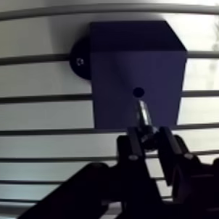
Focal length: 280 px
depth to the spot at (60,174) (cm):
38
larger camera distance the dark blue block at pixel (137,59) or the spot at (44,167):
spot at (44,167)
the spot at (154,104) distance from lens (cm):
23
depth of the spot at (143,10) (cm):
25
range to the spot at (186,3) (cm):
25
